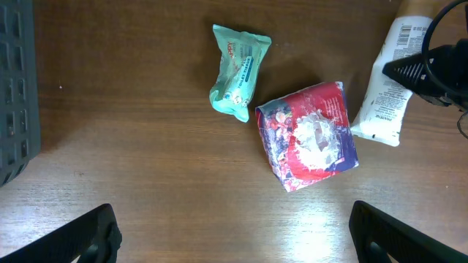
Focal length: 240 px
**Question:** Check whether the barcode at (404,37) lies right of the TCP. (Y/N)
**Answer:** Y.

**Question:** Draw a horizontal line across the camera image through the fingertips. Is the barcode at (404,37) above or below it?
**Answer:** Above.

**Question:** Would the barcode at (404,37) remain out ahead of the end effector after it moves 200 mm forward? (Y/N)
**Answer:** Y.

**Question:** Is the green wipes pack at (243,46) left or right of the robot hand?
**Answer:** Right.

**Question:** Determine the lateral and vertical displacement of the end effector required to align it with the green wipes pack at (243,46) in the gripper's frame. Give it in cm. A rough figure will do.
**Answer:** Right 1 cm, then up 4 cm.

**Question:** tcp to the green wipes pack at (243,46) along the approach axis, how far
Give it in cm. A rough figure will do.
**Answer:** 26 cm.

